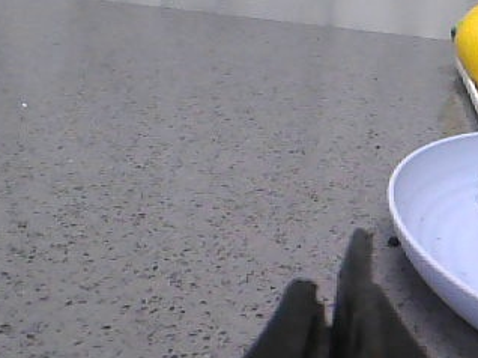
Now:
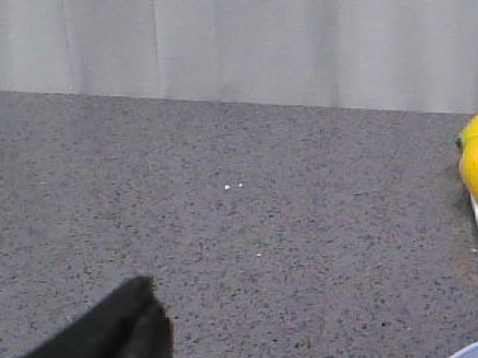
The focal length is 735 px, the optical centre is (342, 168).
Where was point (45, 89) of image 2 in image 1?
out of view
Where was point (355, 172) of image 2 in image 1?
[349, 63]
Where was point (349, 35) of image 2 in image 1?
out of view
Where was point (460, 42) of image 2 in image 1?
out of view
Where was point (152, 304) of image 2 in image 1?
on the gripper
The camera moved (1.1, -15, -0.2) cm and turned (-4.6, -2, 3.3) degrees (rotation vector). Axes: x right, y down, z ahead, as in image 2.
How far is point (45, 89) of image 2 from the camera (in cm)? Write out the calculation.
Match in image 1: out of view, so can't triangulate
Estimated depth ≈ 78.0 cm
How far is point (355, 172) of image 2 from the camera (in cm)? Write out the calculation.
Match in image 1: (349, 63)
Lens distortion: small
Corrected for the turn = (349, 63) rotated by (4.6, 2, -3.3) degrees = (367, 1)
Parallax in y = 1 − 172 = -171 px
Pixels from centre = 1 − 168 = -167 px
Depth = (focal length × move down − pixels from centre × move ahead) / parallax = (735 × (-15) − (-167) × (-0.2)) / (-171) = (-11025 − 33.4) / (-171) = -11058.4 / (-171) = 64.7 cm
